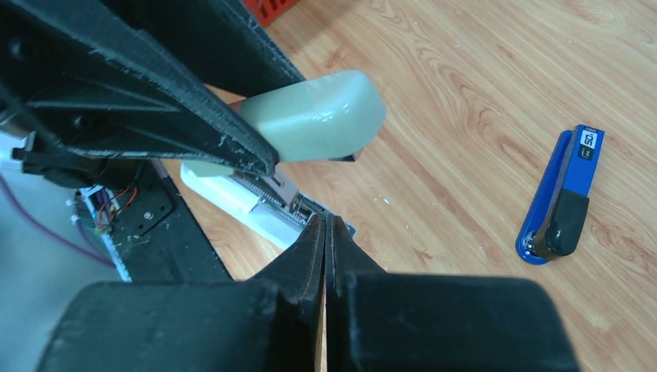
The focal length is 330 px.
1. Now find how far the spot at (338, 260) is from the spot at (128, 184). I need it in millimetres.
About 466 millimeters.
2. am i right that the spot at (29, 77) is further from camera than the spot at (128, 184)
(Y/N)
N.
3. Note to self: check how much farther the spot at (65, 232) is from the camera than the spot at (602, 289). I need it in millimetres.
About 158 millimeters.
4. How far away does the spot at (291, 18) sit from the point where this was shot (millimetres)?
About 488 millimeters.
5. Can you tell me whether the spot at (501, 126) or the spot at (338, 260) is closer to the camera?
The spot at (338, 260).
6. Checking: how far is the spot at (29, 77) from the spot at (501, 126) (millimetres)?
About 416 millimeters.
7. Estimate the real-world distance between the spot at (65, 232) and the spot at (602, 289). I need it in millimetres.
About 688 millimeters.
